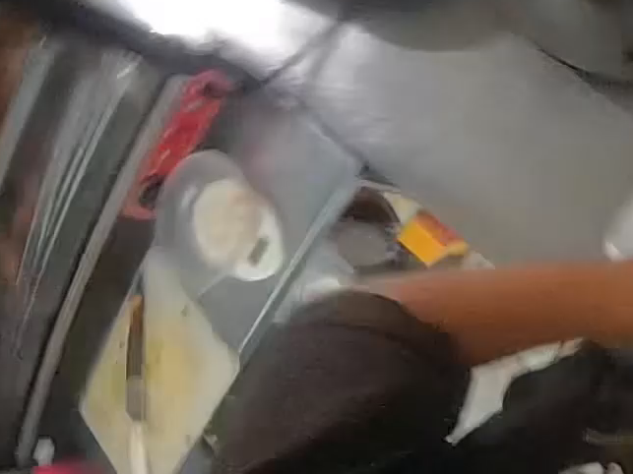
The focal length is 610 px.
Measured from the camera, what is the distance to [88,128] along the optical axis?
78.8 cm

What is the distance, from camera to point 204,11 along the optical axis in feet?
2.826

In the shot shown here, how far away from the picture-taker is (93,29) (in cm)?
73.4

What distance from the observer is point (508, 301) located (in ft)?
1.136

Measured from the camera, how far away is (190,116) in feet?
2.672

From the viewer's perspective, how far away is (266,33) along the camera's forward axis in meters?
0.834
